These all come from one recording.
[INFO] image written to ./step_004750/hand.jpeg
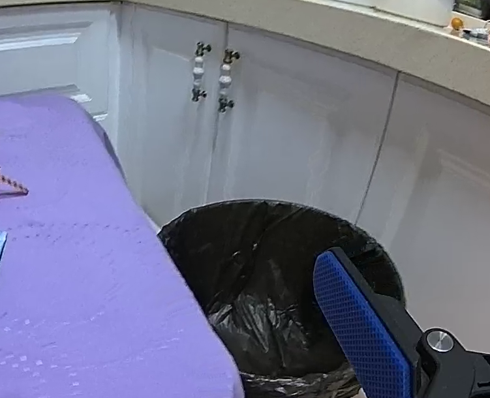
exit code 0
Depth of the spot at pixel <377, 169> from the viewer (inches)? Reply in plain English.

About 22.4 inches from the camera.

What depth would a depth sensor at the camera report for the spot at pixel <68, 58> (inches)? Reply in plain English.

Estimated at 35.0 inches.

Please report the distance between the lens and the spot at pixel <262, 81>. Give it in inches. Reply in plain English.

26.6 inches, roughly.

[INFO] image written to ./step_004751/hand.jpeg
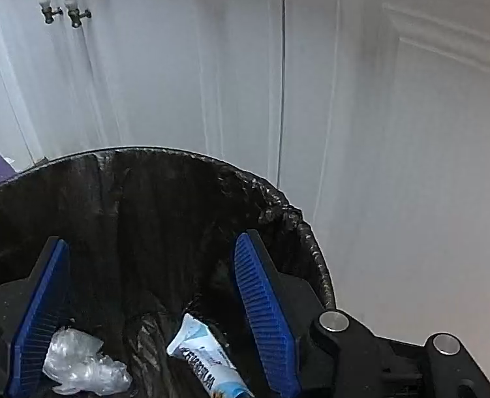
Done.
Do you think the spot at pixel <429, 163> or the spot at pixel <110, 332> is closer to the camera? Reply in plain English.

Closer: the spot at pixel <429, 163>

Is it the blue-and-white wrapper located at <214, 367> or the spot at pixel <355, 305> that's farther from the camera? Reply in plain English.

The spot at pixel <355, 305>, by depth.

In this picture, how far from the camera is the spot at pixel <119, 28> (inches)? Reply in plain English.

It's about 17.7 inches away.

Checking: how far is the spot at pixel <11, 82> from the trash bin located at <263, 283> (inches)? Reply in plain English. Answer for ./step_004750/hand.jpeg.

roughly 29.5 inches

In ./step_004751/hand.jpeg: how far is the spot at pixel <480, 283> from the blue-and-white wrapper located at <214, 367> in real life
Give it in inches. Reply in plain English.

Around 9.1 inches, point to point.

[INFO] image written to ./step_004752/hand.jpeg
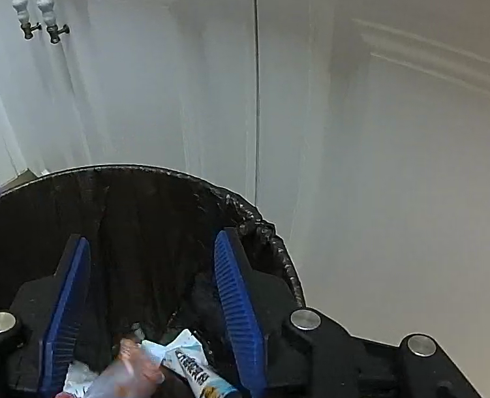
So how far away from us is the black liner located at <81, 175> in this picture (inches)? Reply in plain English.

The black liner located at <81, 175> sits about 11.7 inches away.

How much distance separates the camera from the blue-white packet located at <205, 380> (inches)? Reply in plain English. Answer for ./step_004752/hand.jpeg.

It's about 10.9 inches away.

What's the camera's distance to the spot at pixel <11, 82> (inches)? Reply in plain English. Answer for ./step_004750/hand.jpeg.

About 32.0 inches from the camera.

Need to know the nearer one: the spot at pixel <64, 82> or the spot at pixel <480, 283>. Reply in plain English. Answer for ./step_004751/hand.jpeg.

Should be the spot at pixel <480, 283>.

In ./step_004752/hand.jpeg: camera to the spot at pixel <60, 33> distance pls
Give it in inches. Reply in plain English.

18.4 inches, roughly.

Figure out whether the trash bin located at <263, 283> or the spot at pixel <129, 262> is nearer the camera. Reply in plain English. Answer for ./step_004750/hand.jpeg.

The spot at pixel <129, 262> is closer.

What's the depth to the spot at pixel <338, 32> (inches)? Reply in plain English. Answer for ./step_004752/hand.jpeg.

Estimated at 10.5 inches.

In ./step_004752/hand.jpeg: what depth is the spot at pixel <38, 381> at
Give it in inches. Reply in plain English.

Maybe 2.5 inches.

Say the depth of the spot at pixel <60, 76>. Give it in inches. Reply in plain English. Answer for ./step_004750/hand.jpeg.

Somewhere near 35.5 inches.

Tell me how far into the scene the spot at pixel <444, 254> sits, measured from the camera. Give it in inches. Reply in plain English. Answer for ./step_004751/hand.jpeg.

Somewhere near 12.4 inches.

